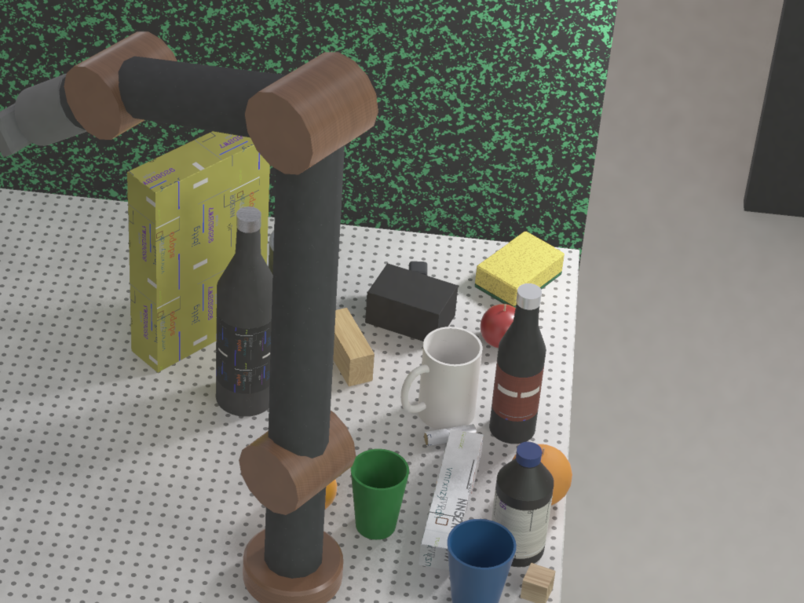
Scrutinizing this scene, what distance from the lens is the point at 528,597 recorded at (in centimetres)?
266.6

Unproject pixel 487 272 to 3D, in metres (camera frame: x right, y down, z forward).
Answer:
(0.118, -0.040, 3.073)

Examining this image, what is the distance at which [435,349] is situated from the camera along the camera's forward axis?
2881 millimetres

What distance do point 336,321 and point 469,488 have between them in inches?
13.21

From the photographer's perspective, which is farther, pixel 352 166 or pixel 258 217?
pixel 352 166

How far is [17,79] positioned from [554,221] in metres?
0.807

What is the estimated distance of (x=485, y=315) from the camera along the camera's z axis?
9.817 ft

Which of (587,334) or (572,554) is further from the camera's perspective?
(587,334)

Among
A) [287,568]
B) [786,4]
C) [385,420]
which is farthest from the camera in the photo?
[786,4]

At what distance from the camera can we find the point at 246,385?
284.6 cm

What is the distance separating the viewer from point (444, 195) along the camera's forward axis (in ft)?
10.799

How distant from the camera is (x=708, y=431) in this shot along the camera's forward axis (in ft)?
13.312

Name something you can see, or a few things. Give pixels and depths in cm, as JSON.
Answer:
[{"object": "cup", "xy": [479, 560], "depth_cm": 266.7}, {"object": "cube", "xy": [538, 583], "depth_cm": 264.9}]

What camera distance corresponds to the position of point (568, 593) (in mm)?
3737

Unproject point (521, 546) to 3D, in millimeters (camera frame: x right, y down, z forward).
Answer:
(143, 293, 2686)

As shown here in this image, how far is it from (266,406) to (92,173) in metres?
0.616

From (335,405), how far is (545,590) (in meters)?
0.418

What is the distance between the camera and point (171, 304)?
9.443ft
